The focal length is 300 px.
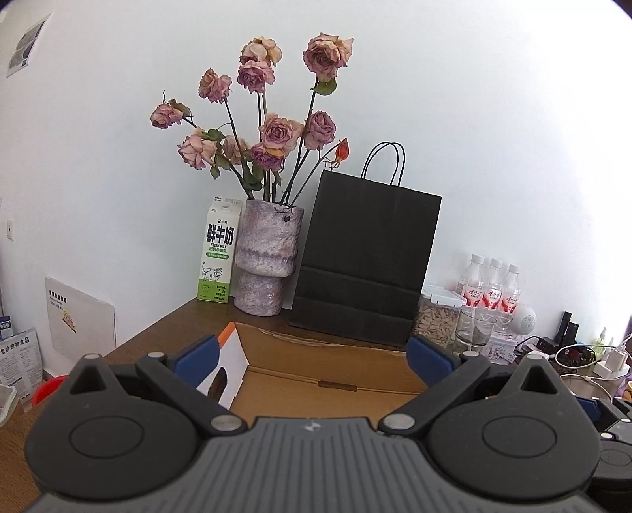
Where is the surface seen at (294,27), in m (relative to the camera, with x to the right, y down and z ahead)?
(-0.051, -0.637, 0.602)

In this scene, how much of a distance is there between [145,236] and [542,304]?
3.786ft

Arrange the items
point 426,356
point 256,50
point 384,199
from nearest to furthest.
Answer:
point 426,356
point 256,50
point 384,199

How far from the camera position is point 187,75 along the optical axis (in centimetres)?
64.6

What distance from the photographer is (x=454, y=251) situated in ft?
2.179

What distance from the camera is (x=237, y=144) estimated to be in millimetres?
539

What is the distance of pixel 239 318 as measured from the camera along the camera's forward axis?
58.5 cm

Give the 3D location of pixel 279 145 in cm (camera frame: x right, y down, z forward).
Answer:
(-5.7, -20.1, 46.9)

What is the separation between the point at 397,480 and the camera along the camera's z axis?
41mm

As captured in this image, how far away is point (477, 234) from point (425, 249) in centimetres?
21.5

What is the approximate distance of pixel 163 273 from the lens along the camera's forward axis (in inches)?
29.09

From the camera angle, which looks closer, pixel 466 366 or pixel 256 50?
pixel 466 366

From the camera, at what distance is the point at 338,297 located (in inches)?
23.24

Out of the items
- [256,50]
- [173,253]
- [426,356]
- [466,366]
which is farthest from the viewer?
[173,253]

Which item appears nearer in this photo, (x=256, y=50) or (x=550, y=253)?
(x=256, y=50)

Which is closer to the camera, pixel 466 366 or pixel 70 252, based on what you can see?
pixel 466 366

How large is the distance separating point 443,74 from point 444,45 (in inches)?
4.11

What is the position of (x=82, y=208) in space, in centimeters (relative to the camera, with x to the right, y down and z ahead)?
(-75.6, -18.2, 73.6)

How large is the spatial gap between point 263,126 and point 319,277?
1.004ft

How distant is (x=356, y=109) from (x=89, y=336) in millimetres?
1103

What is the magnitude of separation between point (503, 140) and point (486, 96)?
12.9 centimetres

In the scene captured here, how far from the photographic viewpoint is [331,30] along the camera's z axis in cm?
59.8

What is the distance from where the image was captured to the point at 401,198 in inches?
22.08
